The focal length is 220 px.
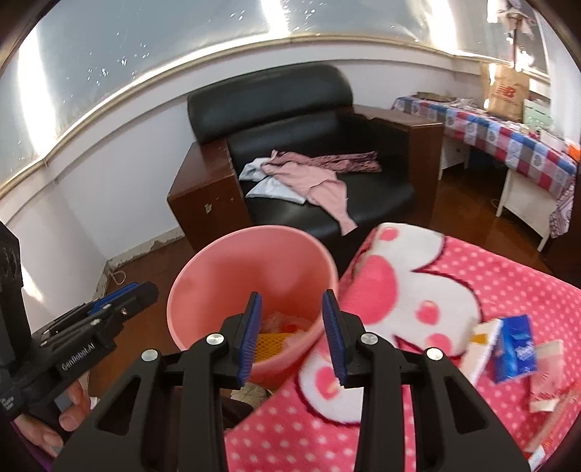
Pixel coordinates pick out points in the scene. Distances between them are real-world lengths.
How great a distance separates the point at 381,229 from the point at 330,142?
772 mm

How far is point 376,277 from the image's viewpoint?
254 mm

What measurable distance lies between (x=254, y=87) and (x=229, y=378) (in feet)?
3.57

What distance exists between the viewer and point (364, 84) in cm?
112.9

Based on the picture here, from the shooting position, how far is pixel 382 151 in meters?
0.75

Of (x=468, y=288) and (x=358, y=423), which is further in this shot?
(x=468, y=288)

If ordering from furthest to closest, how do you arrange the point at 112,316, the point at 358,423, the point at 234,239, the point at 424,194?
the point at 424,194 > the point at 234,239 > the point at 358,423 > the point at 112,316

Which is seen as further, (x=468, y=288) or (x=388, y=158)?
(x=388, y=158)

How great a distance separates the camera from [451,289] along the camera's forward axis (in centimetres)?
21.9

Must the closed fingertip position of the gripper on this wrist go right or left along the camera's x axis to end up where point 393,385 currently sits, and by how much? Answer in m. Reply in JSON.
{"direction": "right", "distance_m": 0.030}

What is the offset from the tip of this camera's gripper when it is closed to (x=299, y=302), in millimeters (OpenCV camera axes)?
(14, 85, 286)

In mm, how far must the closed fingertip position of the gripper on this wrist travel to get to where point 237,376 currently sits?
71

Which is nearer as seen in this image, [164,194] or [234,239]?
[234,239]

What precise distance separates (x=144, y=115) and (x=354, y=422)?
1.36m

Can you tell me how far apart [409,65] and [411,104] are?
37.0 centimetres

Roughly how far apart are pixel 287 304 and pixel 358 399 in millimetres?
278

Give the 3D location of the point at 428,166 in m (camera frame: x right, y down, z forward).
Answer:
(0.486, -0.260, 0.656)

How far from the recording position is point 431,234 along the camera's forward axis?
0.28m

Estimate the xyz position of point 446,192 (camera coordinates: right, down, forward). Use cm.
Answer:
(98.3, -29.5, 115.8)

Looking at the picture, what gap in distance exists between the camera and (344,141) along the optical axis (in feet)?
3.19

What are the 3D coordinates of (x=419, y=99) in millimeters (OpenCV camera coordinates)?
(885, -972, 1139)

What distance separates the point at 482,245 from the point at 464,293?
3.044 ft

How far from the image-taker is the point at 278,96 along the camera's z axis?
87.1cm

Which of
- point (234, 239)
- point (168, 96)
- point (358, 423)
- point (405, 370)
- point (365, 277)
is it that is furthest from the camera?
point (168, 96)

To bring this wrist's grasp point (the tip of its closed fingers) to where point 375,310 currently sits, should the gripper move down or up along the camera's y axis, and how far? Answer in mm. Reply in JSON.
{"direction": "down", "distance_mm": 43}

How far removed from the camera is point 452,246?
25.4cm

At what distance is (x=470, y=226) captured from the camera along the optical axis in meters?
0.91
